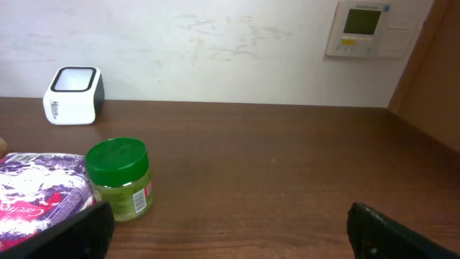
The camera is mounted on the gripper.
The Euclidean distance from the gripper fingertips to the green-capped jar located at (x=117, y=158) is 20.6 centimeters.
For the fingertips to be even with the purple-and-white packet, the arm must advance 12.4 centimeters.
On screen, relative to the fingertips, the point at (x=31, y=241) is lower.
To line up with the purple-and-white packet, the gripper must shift left.
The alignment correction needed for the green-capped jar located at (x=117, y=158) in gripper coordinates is 12.4 centimeters left and 6.7 centimeters down.
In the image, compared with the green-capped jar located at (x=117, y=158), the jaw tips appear lower.
